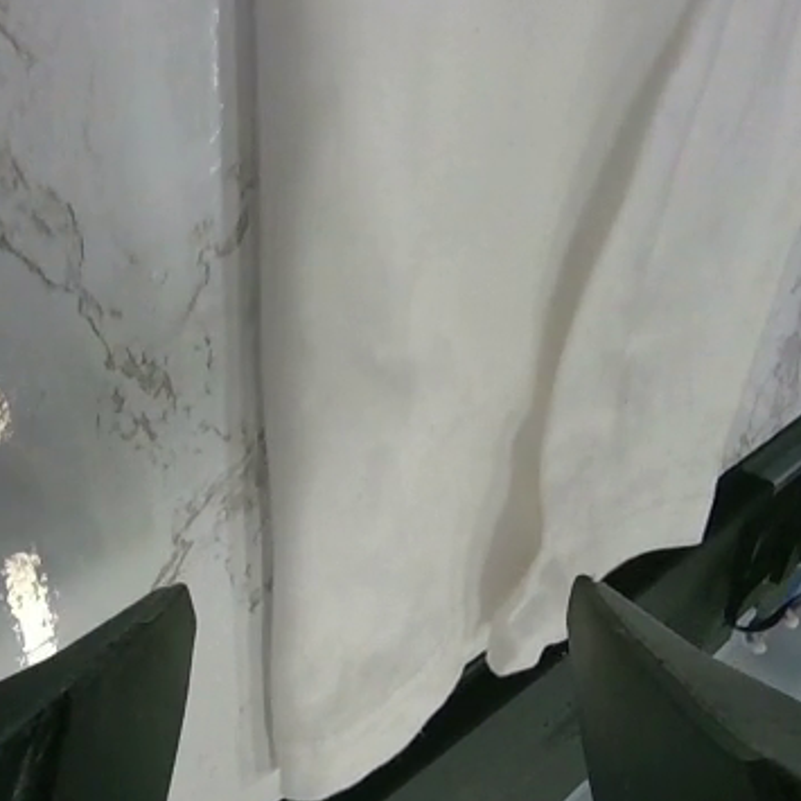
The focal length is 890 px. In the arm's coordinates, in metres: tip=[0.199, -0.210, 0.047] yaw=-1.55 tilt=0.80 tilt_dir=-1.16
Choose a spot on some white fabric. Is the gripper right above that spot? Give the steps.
White fabric: at (556, 161)
Spot straight below the gripper: (232, 496)
Offset right in the image ≈ 0.092 m
Offset up in the image ≈ 0.047 m
Image right, in the arm's axes = (cos(yaw), sin(yaw)) = (cos(-1.55), sin(-1.55)) = (0.021, -1.000)
Image up, in the arm's axes = (-sin(yaw), cos(yaw)) = (1.000, 0.021)
Move = offset right × image right + offset up × image up = 0.092 × (0.021, -1.000) + 0.047 × (1.000, 0.021) = (0.049, -0.091) m
Target = tip + move = (0.199, -0.210) + (0.049, -0.091) = (0.248, -0.301) m
Length of the move = √(0.049² + (-0.091)²) = 0.103 m
Lined up (within 0.02 m)? 0.103 ≥ 0.02, so no
